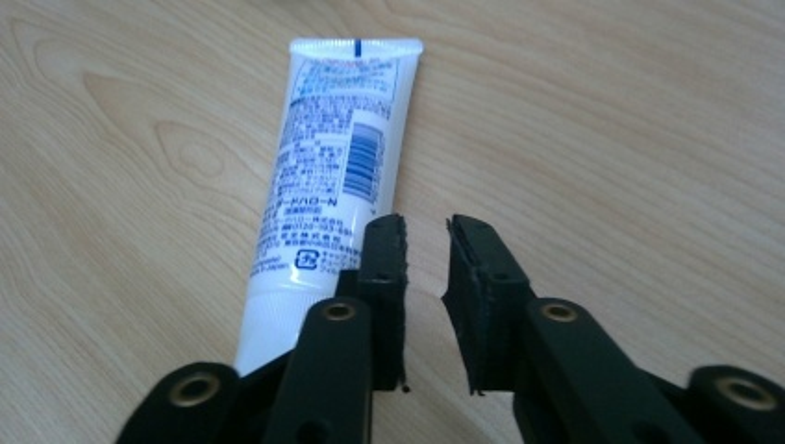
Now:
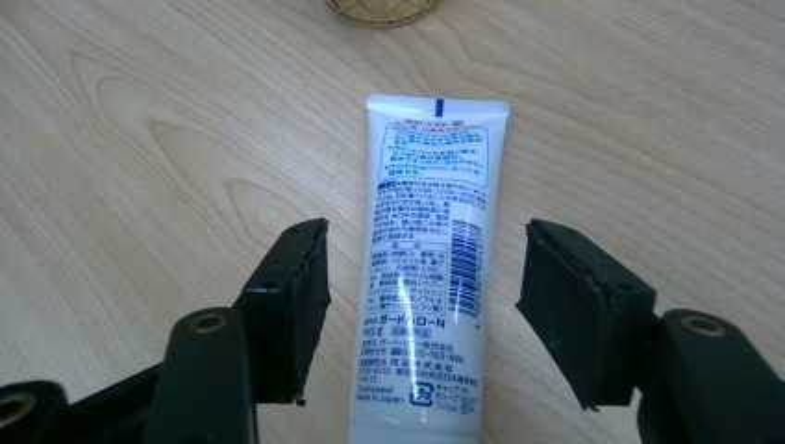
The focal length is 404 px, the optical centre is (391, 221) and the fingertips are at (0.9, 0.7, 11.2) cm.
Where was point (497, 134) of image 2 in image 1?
[408, 63]
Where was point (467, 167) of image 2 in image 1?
[374, 85]
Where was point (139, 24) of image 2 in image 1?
out of view
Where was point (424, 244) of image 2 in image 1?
[324, 141]
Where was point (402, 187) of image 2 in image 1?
[310, 101]
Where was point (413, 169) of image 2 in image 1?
[323, 88]
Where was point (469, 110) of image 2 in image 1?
[386, 49]
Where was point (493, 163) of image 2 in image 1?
[402, 85]
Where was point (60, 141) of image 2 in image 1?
out of view
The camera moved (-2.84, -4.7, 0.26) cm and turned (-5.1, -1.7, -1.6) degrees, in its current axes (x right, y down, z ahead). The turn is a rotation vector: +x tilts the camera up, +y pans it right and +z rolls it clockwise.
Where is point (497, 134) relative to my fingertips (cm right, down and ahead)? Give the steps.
Same point in image 1: (408, 63)
Lens distortion: small
Without the rotation = (408, 63) rotated by (5.1, 1.7, 1.6) degrees = (426, 20)
Shift in y = 20 - 134 = -114 px
Pixels from centre = 20 - 221 = -201 px
Depth = (focal length × move down - pixels from centre × move ahead) / shift = (404 × (-4.7) - (-201) × 0.26) / (-114) = (-1898.8 - (-52.26)) / (-114) = -1846.54 / (-114) = 16.2 cm
Right of the camera = (x - centre x) × depth / focal length = (497 - 391) × 16.2 / 404 = 4.3 cm
Down from the camera = (y - centre y) × depth / focal length = (134 - 221) × 16.2 / 404 = -3.5 cm
Offset = (right, down, depth) - fingertips = (4.3, -3.5, 16.2) - (0.9, 0.7, 11.2) = (3.4, -4.2, 5.0) cm
If I closed now, would that point be between the fingertips? no
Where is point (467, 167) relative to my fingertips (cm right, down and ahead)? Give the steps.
Same point in image 1: (374, 85)
Lens distortion: small
Without the rotation = (374, 85) rotated by (5.1, 1.7, 1.6) degrees = (390, 43)
Shift in y = 43 - 167 = -124 px
Pixels from centre = 43 - 221 = -178 px
Depth = (focal length × move down - pixels from centre × move ahead) / shift = (404 × (-4.7) - (-178) × 0.26) / (-124) = (-1898.8 - (-46.28)) / (-124) = -1852.52 / (-124) = 14.9 cm
Right of the camera = (x - centre x) × depth / focal length = (467 - 391) × 14.9 / 404 = 2.8 cm
Down from the camera = (y - centre y) × depth / focal length = (167 - 221) × 14.9 / 404 = -2.0 cm
Offset = (right, down, depth) - fingertips = (2.8, -2.0, 14.9) - (0.9, 0.7, 11.2) = (1.9, -2.7, 3.7) cm
If I closed now, would that point be between the fingertips? no
